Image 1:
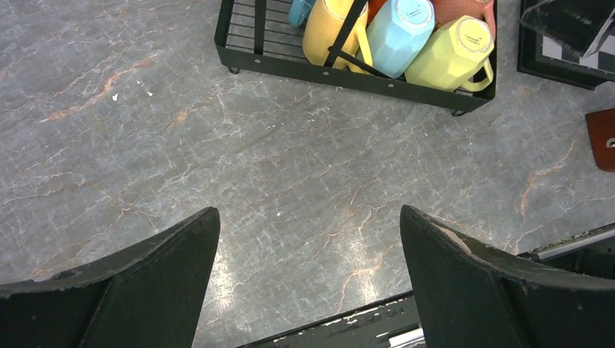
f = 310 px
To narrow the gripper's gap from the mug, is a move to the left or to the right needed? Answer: right
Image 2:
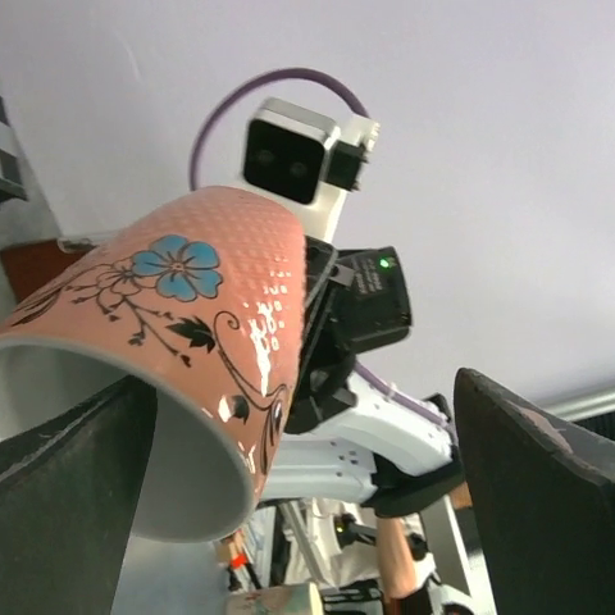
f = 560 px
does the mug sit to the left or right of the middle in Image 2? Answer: left
